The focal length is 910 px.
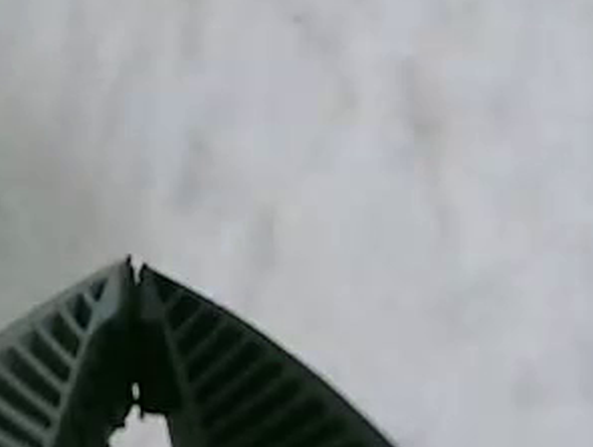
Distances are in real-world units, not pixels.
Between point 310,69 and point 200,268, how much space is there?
4.1cm

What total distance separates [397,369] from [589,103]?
0.056 metres

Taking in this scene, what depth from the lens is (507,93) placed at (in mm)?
163

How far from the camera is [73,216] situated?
0.167 metres

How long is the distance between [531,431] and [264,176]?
0.203 ft

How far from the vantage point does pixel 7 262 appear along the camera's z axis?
0.549 feet

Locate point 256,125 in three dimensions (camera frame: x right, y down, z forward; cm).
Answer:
(-0.7, -1.8, 16.5)

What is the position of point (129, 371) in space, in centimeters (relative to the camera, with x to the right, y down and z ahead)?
(-2.2, 1.9, 12.0)

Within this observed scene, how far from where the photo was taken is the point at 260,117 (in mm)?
165

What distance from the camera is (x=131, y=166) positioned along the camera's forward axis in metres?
0.166

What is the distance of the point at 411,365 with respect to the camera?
0.537ft

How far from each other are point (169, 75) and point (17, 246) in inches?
1.70

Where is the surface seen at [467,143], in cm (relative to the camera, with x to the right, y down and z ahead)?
(3.0, -1.4, 16.3)

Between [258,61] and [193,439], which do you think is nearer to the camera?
[193,439]

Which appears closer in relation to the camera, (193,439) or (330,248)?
(193,439)

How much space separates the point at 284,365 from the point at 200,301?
0.017m

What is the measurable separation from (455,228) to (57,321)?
0.077 m

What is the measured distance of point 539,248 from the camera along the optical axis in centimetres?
16.3

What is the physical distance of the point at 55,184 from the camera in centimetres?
16.7

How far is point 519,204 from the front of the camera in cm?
16.3
